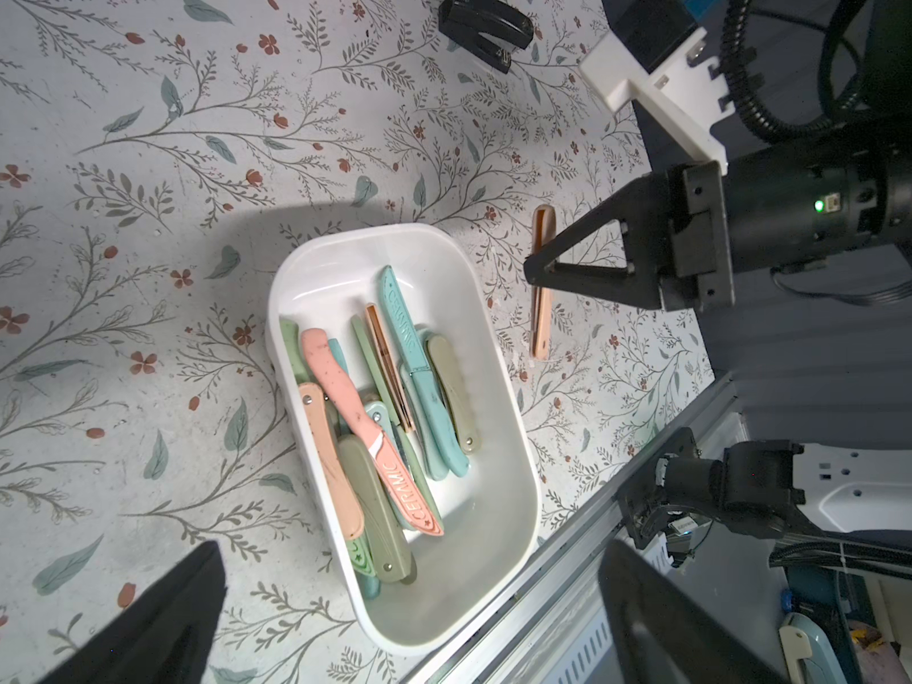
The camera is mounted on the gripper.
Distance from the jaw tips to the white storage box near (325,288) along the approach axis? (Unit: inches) 8.6 in
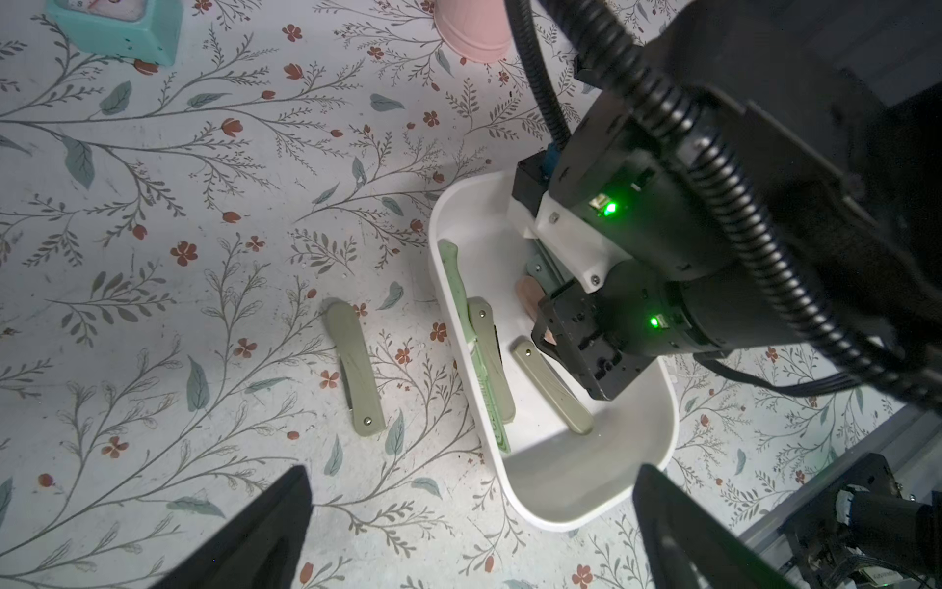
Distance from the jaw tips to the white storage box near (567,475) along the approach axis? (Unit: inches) 4.8 in
